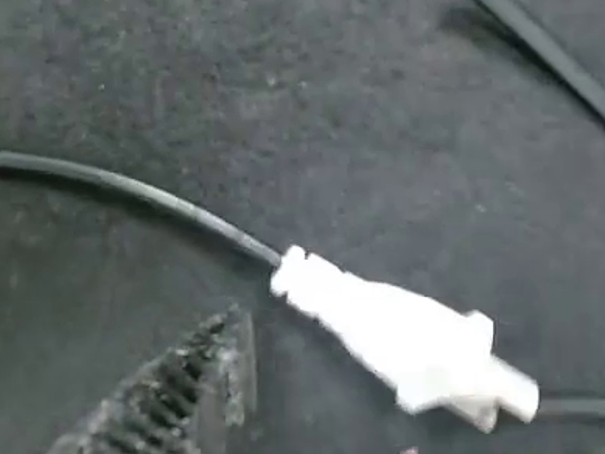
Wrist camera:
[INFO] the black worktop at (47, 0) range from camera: 13 centimetres
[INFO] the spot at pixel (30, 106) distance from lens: 13 centimetres
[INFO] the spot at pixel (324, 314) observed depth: 14 centimetres
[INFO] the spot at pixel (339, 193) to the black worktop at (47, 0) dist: 6 centimetres
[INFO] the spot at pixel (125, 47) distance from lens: 13 centimetres
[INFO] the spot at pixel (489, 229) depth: 15 centimetres
